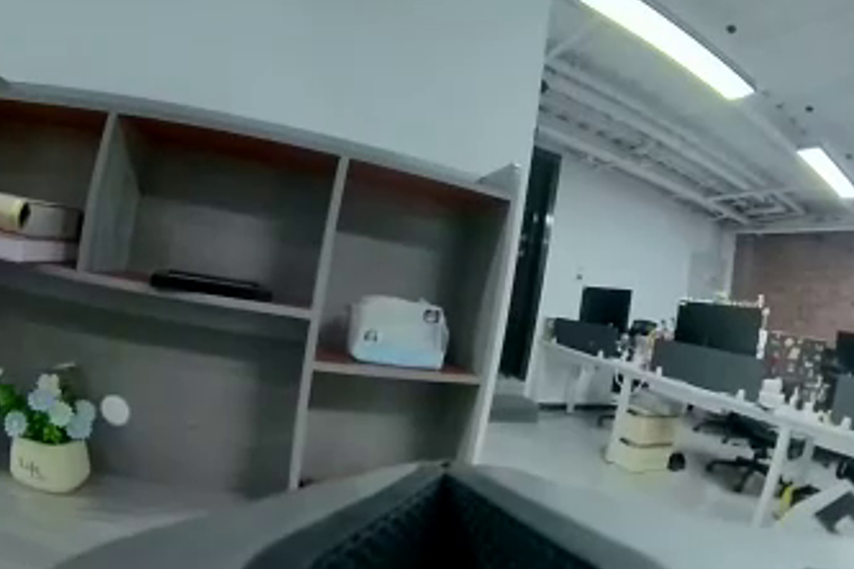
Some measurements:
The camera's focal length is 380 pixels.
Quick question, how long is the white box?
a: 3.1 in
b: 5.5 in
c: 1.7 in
b: 5.5 in

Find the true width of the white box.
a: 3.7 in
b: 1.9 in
a: 3.7 in

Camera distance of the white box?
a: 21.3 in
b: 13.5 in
a: 21.3 in

